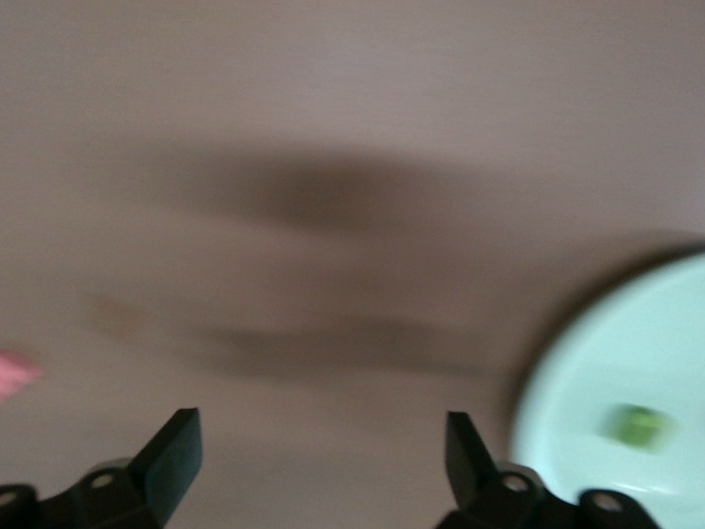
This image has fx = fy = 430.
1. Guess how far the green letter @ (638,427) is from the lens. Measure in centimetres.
23.2 cm.
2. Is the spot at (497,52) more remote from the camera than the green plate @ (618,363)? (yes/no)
No.
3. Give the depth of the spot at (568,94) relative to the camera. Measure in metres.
0.190 m.
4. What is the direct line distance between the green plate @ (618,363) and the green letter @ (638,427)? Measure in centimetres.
4.1 cm.
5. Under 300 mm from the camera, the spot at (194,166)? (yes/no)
Yes.
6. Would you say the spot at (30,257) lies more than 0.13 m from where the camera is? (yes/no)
Yes.
